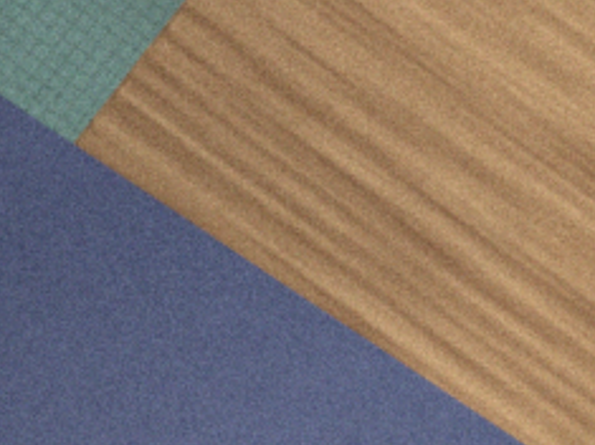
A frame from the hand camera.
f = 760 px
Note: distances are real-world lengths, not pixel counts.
Between point (398, 420) and point (568, 231), the distance is 8 centimetres.
Point (583, 370) lies at roughly 25 centimetres from the camera.
Point (67, 332) lies at roughly 24 centimetres from the camera.
